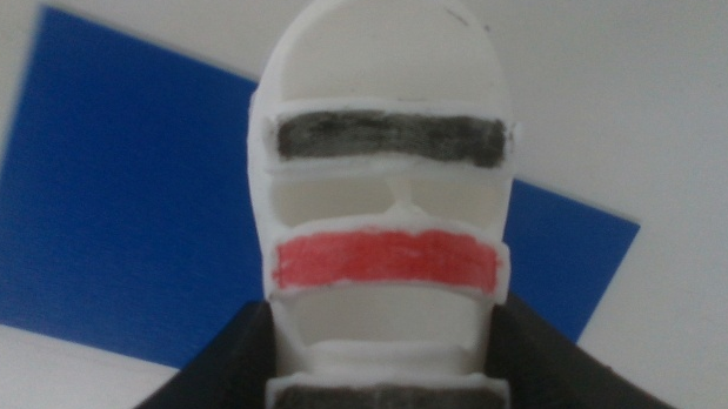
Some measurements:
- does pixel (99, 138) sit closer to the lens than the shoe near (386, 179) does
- no
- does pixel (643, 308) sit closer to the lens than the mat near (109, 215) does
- no
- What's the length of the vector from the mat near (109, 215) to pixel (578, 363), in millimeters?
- roughly 147 mm
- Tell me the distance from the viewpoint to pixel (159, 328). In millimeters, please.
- roughly 183 mm
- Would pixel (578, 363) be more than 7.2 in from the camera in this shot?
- no
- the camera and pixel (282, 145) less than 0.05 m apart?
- no
